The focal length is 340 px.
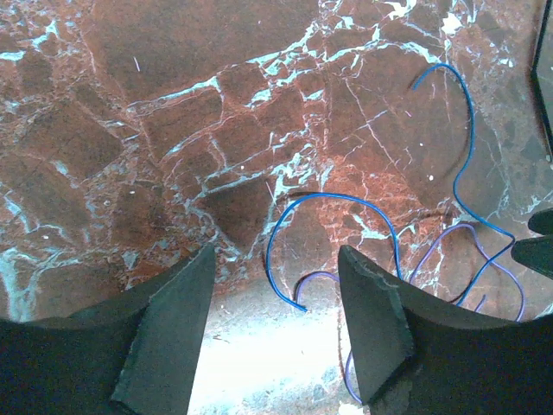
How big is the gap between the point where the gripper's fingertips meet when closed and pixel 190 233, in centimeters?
4.6

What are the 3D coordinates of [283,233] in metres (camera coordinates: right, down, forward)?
(0.004, 0.014, 0.194)

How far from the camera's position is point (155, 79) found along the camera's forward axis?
0.562ft

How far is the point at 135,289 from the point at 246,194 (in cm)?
10.0

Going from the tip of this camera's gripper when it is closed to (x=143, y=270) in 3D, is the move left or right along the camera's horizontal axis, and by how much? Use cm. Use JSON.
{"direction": "left", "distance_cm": 5.9}

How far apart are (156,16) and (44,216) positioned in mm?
113

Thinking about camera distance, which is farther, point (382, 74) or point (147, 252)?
point (382, 74)

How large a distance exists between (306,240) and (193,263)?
0.092 meters

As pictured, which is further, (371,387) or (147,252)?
(147,252)

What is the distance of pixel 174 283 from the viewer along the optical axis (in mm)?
99

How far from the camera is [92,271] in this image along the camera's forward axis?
15.6 cm

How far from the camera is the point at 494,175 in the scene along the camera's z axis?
0.264 metres

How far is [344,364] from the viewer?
0.205 metres

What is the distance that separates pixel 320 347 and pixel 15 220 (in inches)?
6.61

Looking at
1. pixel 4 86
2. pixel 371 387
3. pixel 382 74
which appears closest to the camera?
pixel 371 387

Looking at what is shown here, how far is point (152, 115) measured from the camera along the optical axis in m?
0.170

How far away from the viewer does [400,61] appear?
0.234m

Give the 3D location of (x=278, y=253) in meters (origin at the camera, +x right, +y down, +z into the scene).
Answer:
(0.001, 0.026, 0.192)

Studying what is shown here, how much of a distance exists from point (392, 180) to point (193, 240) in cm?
13.6

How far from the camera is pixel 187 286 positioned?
0.102 m

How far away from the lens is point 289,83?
20.0 centimetres

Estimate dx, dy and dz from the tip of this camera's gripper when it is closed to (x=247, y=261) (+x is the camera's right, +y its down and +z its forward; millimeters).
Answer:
(-10, 11, 35)

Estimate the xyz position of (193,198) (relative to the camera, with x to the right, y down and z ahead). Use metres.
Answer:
(-0.044, -0.005, 0.176)

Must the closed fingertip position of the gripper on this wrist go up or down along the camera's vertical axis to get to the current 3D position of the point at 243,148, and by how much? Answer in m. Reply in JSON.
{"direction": "up", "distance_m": 0.051}

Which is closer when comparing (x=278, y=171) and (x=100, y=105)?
(x=100, y=105)

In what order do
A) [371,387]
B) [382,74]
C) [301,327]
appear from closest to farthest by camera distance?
1. [371,387]
2. [301,327]
3. [382,74]

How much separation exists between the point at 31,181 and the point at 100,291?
0.190 ft
